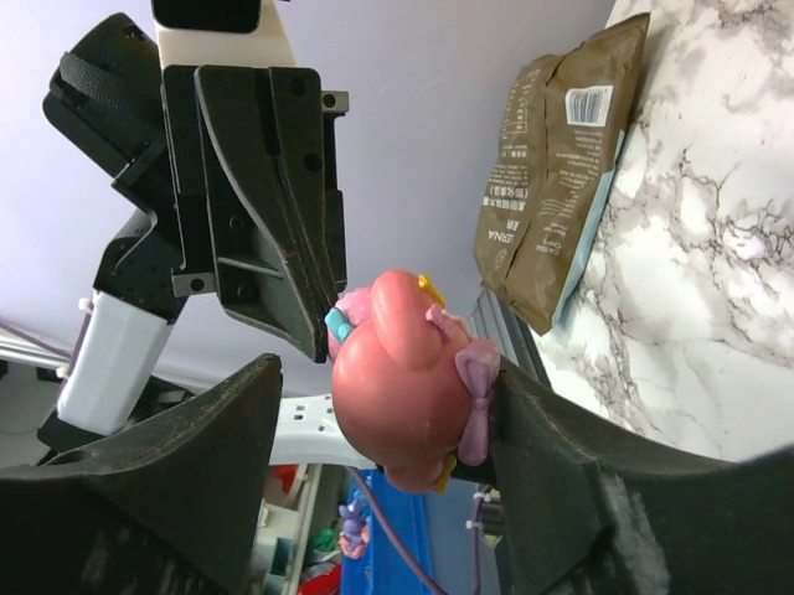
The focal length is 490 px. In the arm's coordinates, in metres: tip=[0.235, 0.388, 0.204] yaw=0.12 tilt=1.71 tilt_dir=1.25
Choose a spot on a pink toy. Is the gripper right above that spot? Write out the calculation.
Pink toy: at (412, 393)
Where the gripper would land: (380, 364)
Error right in the picture ~ 0.017 m
Error up in the picture ~ -0.037 m
Picture right, in the arm's axes = (cos(yaw), sin(yaw)) = (cos(0.12), sin(0.12)) = (0.993, 0.120)
Picture up, in the arm's axes = (-sin(yaw), cos(yaw)) = (-0.120, 0.993)
Move = error right * picture right + error up * picture up = 0.017 * (0.993, 0.120) + (-0.037) * (-0.120, 0.993) = (0.021, -0.035) m
Goal = tip + move = (0.235, 0.388) + (0.021, -0.035) = (0.256, 0.353) m
Distance to move = sqrt(0.021**2 + (-0.035)**2) = 0.041 m
Lined up (within 0.02 m)? 0.041 >= 0.02, so no
